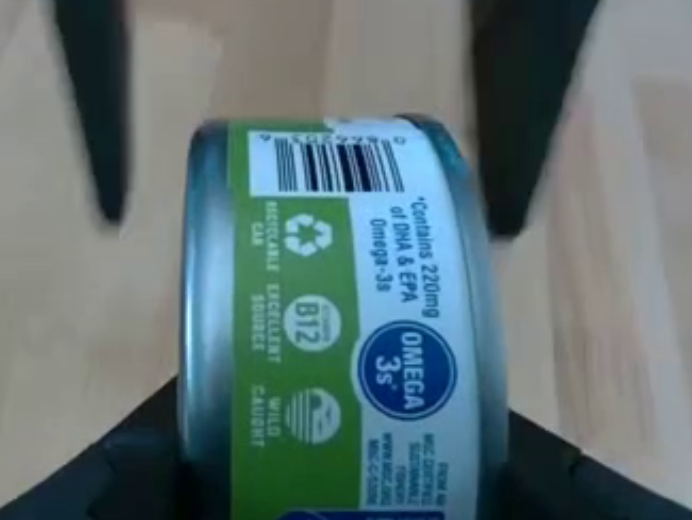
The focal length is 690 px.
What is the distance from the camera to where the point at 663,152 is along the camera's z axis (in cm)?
32.6

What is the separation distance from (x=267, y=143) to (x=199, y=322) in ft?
0.084

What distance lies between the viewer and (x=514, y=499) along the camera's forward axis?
6.9cm

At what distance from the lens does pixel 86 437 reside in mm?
211

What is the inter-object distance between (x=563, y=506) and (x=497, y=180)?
73 mm

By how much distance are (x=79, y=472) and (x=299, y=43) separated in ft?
0.923

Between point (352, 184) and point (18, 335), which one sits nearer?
point (352, 184)

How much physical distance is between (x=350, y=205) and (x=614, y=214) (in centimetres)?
24.7

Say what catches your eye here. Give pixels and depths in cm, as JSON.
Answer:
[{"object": "green-labelled tin", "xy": [333, 312], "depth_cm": 7.2}]

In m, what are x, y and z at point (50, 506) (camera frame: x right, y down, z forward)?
(-0.026, 0.022, 0.057)

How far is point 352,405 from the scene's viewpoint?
0.070 metres

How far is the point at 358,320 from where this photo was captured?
7.2cm

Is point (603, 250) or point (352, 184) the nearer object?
point (352, 184)

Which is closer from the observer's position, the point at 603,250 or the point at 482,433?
the point at 482,433

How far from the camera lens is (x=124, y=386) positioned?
22.2 centimetres

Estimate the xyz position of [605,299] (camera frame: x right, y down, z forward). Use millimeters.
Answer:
(96, 15, 280)

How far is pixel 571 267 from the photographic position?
0.933ft

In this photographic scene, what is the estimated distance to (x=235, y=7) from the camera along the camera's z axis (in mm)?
324
